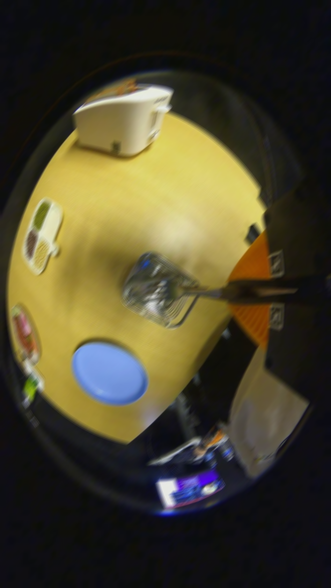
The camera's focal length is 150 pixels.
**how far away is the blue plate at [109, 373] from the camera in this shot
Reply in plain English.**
The camera is 29.6cm from the blue plate at [109, 373].

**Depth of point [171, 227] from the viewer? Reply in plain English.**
Looks like 26.9cm.

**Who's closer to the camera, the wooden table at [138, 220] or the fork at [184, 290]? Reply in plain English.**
The fork sits closer.

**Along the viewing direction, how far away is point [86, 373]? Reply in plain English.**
Maybe 27.4cm.

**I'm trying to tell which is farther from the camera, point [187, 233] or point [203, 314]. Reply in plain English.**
Point [203, 314] lies farther out.

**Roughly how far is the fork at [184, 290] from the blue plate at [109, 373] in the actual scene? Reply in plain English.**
The distance is about 30.7cm.

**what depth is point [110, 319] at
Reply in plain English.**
The camera is 27.8cm from point [110, 319].

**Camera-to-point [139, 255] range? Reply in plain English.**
Looks like 26.6cm.

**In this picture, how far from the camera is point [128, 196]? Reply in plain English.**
23.6cm from the camera.

